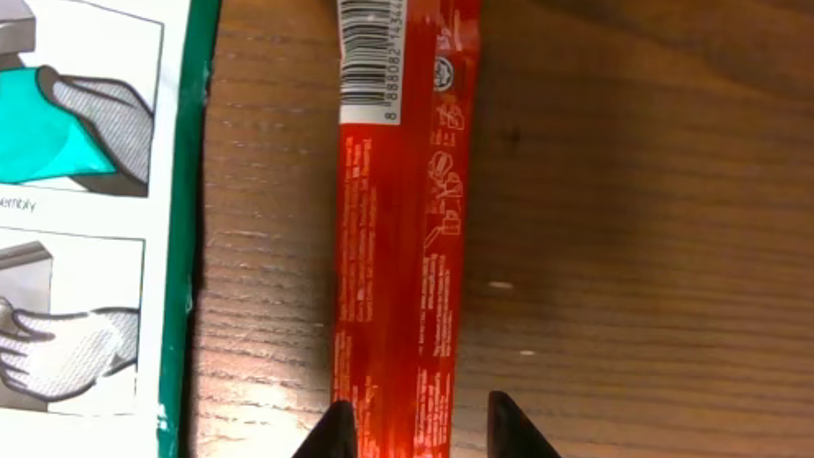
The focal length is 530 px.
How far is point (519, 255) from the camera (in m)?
0.13
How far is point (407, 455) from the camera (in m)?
0.12
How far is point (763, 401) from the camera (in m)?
0.13
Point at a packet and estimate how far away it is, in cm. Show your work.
Pixel: (406, 143)
Opposite edges: (337, 249), (460, 251)
Apparent span = √((460 - 337)² + (251 - 249)²) = 123 px
Real span ≈ 2.7 cm
Distance = focal length × real span / apparent span = 530 × 2.7 / 123 = 11.6 cm
